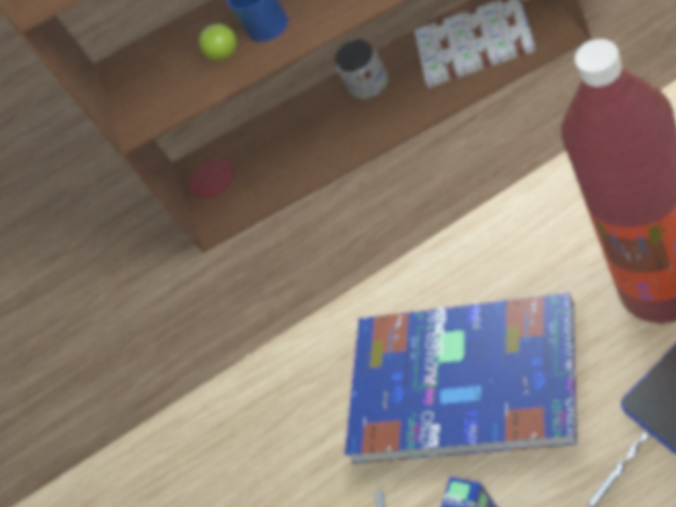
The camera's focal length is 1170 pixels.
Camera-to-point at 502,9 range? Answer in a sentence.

The point at 502,9 appears at a camera distance of 2.316 m.

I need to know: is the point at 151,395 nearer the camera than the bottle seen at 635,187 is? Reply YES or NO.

NO.

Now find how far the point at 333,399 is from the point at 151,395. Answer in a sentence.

Taking depth into account, the point at 151,395 and the point at 333,399 are 1.075 m apart.

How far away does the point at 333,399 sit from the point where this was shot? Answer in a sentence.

The camera is separated from the point at 333,399 by 1.120 m.

